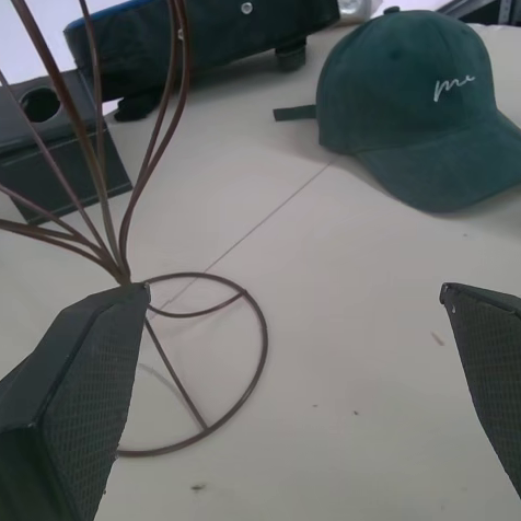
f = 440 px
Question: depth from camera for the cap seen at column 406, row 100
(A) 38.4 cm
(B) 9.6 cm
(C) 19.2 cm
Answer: (A) 38.4 cm

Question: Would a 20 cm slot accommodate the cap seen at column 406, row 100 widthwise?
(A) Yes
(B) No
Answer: (A) Yes

